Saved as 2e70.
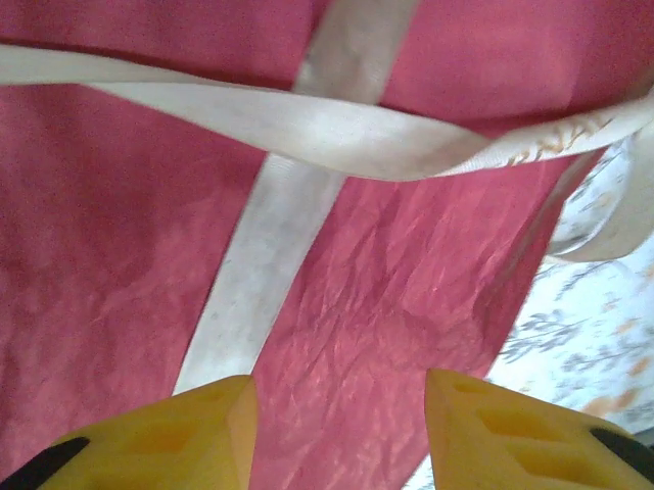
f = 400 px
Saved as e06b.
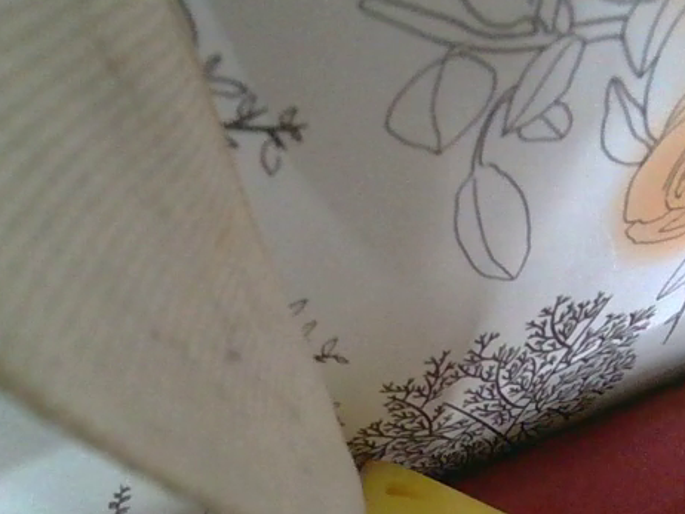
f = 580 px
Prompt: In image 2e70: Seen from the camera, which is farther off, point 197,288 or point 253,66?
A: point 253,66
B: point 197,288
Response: B: point 197,288

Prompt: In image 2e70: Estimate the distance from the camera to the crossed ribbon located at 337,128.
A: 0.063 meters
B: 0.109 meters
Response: B: 0.109 meters

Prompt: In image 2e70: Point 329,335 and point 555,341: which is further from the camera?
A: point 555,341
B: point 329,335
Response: A: point 555,341

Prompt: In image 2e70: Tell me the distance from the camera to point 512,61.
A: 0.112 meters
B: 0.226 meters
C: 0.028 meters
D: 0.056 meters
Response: A: 0.112 meters

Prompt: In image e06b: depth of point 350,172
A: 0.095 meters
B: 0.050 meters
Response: B: 0.050 meters

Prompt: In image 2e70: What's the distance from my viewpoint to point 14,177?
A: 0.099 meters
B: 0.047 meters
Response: A: 0.099 meters

